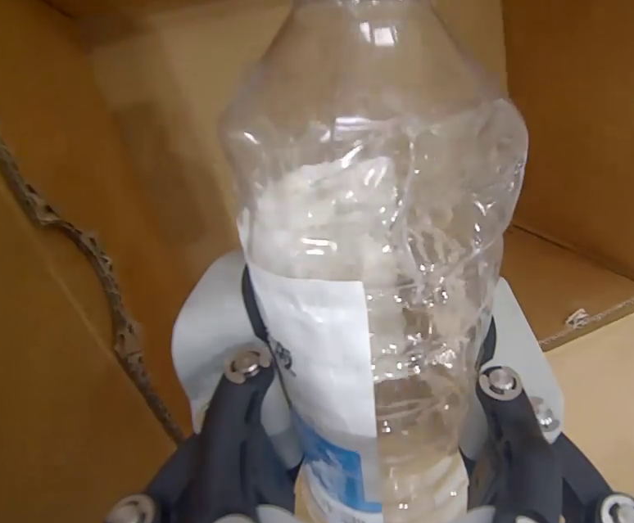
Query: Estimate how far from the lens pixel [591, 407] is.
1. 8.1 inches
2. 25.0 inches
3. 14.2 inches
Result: 1
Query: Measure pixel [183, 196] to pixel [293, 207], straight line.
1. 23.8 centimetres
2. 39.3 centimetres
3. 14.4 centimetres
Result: 1
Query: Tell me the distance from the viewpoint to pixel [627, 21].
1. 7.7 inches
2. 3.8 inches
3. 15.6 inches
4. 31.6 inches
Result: 1
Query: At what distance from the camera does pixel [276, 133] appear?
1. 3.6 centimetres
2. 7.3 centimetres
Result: 2
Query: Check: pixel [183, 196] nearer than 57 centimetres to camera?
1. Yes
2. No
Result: 1
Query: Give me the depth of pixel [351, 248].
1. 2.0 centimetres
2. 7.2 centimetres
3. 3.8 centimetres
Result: 2
